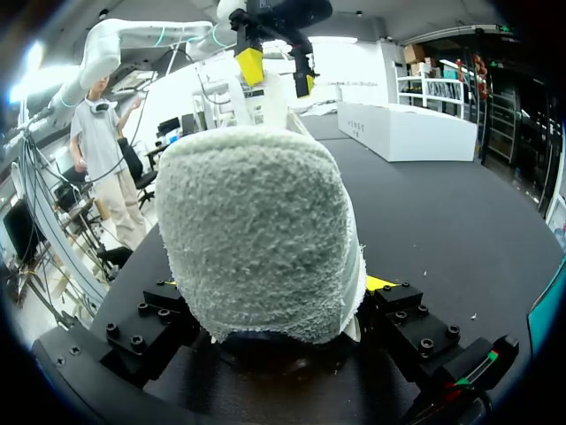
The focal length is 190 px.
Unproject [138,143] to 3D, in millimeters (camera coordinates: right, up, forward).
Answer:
(-3460, 1540, 3241)

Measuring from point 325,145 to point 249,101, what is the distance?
1.044 feet

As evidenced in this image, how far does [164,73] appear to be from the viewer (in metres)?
3.008

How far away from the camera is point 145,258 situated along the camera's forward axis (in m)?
0.176

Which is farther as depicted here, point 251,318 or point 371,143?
point 371,143

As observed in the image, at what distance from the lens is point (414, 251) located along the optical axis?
0.440ft

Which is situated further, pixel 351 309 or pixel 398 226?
pixel 398 226

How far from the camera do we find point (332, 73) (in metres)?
3.090

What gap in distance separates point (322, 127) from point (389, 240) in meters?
0.656

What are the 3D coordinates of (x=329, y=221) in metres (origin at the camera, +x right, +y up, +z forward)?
(0.012, -0.003, 0.050)

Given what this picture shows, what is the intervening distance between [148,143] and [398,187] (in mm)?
5055

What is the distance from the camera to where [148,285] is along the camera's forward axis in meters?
0.141

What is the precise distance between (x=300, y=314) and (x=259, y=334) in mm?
16

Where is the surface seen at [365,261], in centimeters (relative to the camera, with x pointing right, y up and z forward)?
(6.6, -4.3, 13.9)

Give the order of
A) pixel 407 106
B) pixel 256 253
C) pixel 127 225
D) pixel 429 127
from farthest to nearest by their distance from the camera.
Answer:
pixel 127 225
pixel 407 106
pixel 429 127
pixel 256 253

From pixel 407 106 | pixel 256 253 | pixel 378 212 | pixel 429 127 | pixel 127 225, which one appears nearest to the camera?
pixel 256 253

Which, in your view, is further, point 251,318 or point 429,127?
point 429,127

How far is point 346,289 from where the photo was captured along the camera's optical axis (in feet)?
0.197

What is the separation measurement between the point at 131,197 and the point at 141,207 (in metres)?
1.556

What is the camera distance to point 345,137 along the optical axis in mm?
497

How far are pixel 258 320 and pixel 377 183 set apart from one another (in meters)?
0.249

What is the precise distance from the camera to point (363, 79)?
3.117 metres

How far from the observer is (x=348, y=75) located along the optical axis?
10.146 ft
